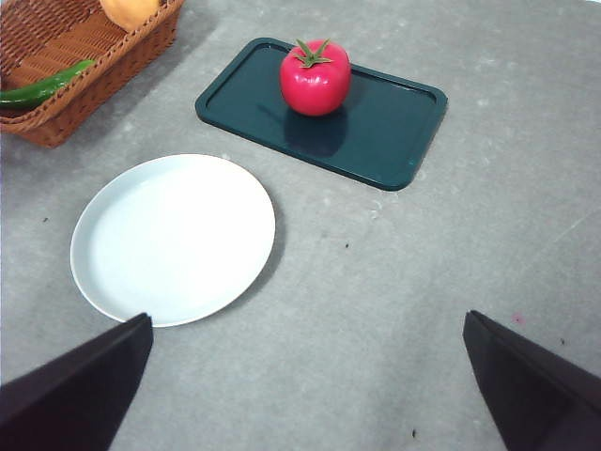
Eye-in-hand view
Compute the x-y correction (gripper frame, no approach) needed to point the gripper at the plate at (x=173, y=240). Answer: You'd move 12.8 centimetres to the left and 8.7 centimetres down.
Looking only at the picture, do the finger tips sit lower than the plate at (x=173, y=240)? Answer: Yes.
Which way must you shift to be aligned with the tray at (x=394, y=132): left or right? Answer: Right, as far as I can tell.
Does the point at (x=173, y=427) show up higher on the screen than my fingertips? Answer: No.
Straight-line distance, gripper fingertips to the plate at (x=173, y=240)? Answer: I estimate 30.8 centimetres.
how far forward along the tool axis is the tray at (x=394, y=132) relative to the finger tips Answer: Roughly 37.5 centimetres ahead of the tips.
